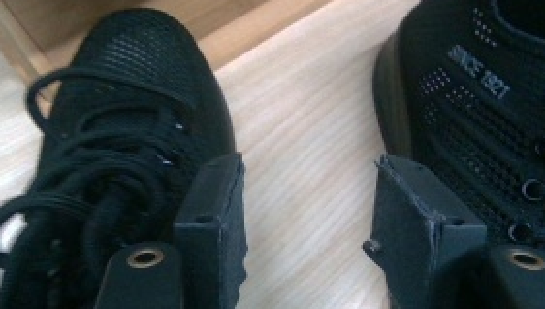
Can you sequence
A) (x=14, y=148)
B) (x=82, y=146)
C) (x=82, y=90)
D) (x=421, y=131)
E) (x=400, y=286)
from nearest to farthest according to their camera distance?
1. (x=400, y=286)
2. (x=82, y=146)
3. (x=82, y=90)
4. (x=421, y=131)
5. (x=14, y=148)

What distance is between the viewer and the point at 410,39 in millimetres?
238

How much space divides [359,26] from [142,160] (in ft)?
0.689

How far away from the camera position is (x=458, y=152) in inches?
7.37

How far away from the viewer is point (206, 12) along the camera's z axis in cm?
30.1

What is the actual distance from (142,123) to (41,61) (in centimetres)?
14.6

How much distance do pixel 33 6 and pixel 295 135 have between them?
8.14 inches

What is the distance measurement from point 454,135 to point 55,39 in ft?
0.839

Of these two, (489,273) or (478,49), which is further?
(478,49)

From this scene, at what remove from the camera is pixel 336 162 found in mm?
252

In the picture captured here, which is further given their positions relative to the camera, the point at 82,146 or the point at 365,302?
the point at 365,302

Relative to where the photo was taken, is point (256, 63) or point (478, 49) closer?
point (478, 49)

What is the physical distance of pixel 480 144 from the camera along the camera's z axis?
0.181 metres

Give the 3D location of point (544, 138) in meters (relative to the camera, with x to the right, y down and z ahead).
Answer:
(0.105, -0.006, 0.163)

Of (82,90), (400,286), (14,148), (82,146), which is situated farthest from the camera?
(14,148)

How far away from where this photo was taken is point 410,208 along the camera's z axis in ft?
0.277

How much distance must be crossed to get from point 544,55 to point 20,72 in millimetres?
289

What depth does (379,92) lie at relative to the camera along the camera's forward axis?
26.8cm

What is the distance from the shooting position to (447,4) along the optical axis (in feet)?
0.713

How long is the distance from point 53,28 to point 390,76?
0.742 feet

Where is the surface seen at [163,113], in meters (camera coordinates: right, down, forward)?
(-0.045, -0.017, 0.174)

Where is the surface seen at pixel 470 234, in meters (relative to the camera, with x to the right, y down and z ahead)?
(0.035, 0.014, 0.074)

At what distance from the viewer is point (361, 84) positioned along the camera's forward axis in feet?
0.920
